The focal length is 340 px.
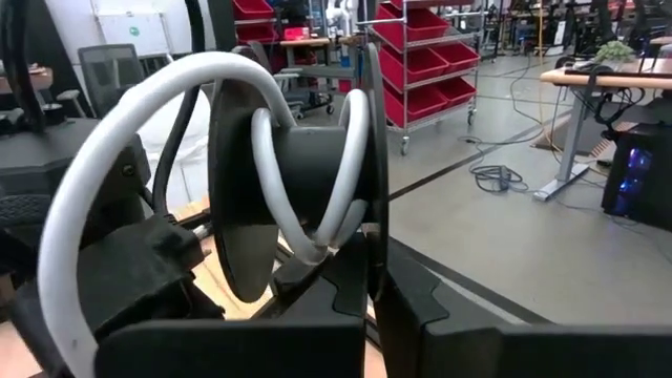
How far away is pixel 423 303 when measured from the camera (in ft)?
0.211

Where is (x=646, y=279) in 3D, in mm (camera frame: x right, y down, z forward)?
(1346, 390, 1468)

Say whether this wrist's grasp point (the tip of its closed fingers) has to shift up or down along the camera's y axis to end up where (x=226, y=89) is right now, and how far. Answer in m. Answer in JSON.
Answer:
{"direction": "up", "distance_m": 0.045}

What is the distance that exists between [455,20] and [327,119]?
1713 mm

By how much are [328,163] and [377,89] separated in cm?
2.4

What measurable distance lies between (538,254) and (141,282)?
1907 millimetres

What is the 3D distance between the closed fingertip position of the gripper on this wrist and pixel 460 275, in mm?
1635

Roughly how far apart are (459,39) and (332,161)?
354.0cm

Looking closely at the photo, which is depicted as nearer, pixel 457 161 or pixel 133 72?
pixel 457 161

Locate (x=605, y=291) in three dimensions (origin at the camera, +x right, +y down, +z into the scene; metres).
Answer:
(1.137, 0.429, 1.428)

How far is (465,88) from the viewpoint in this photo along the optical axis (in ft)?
11.339

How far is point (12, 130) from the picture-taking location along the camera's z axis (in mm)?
169

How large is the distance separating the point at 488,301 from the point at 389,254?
5.101 feet

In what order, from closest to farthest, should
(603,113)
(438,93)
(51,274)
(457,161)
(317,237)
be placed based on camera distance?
1. (51,274)
2. (317,237)
3. (603,113)
4. (457,161)
5. (438,93)

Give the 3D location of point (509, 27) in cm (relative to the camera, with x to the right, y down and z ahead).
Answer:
(279.7, -264.7, 547.7)

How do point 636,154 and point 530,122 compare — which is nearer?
point 636,154

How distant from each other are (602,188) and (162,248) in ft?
8.996

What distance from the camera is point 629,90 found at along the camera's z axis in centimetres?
181.3

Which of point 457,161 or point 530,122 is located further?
point 530,122

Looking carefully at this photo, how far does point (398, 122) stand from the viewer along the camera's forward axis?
3.068 metres

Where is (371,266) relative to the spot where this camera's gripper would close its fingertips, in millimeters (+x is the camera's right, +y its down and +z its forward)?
(-2, 1, -21)

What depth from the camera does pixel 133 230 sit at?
137 millimetres

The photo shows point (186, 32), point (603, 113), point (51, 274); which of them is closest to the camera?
point (51, 274)

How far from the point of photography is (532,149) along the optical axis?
2.906 m

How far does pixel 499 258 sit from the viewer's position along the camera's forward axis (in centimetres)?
167.9

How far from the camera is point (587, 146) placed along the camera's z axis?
2565 mm

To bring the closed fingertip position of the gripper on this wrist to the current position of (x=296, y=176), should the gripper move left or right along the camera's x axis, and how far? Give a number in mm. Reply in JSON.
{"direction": "left", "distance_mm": 22}
